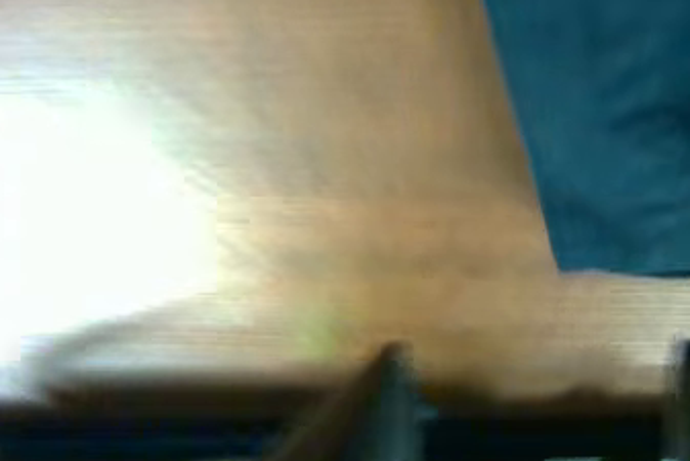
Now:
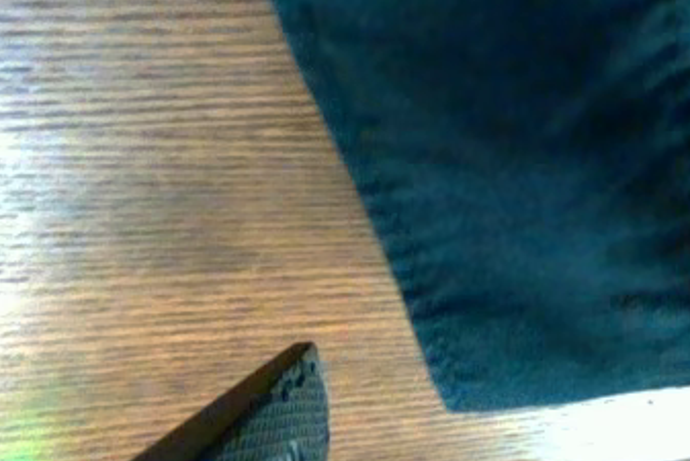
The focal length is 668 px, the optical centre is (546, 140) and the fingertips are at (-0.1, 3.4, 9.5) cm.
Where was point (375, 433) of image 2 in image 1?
[520, 312]
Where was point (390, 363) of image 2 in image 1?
[532, 266]
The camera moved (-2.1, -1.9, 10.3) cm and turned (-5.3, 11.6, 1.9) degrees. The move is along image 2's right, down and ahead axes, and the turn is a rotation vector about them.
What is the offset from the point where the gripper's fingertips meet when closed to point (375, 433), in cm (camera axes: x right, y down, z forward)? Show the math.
Same point in image 1: (520, 312)
Lens distortion: small
Corrected for the turn = (520, 312) rotated by (5.3, -11.6, -1.9) degrees = (388, 254)
Shift in y = 254 - 433 = -179 px
Pixels from centre = 254 - 140 = 114 px
Depth = (focal length * move down - pixels from centre * move ahead) / shift = (668 * (-1.9) - 114 * 10.3) / (-179) = (-1269.2 - 1174.2) / (-179) = -2443.4 / (-179) = 13.7 cm
Right of the camera = (x - centre x) * depth / focal length = (375 - 546) * 13.7 / 668 = -3.5 cm
Down from the camera = (y - centre y) * depth / focal length = (433 - 140) * 13.7 / 668 = 6.0 cm
Offset = (right, down, depth) - fingertips = (-3.5, 6.0, 13.7) - (-0.1, 3.4, 9.5) = (-3.4, 2.6, 4.2) cm
Between the fingers? no
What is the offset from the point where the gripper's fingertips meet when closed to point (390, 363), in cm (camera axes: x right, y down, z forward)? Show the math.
Same point in image 1: (532, 266)
Lens distortion: small
Corrected for the turn = (532, 266) rotated by (5.3, -11.6, -1.9) degrees = (399, 208)
Shift in y = 208 - 363 = -155 px
Pixels from centre = 208 - 140 = 68 px
Depth = (focal length * move down - pixels from centre * move ahead) / shift = (668 * (-1.9) - 68 * 10.3) / (-155) = (-1269.2 - 700.4) / (-155) = -1969.6 / (-155) = 12.7 cm
Right of the camera = (x - centre x) * depth / focal length = (390 - 546) * 12.7 / 668 = -3.0 cm
Down from the camera = (y - centre y) * depth / focal length = (363 - 140) * 12.7 / 668 = 4.2 cm
Offset = (right, down, depth) - fingertips = (-3.0, 4.2, 12.7) - (-0.1, 3.4, 9.5) = (-2.9, 0.8, 3.2) cm
Between the fingers? no
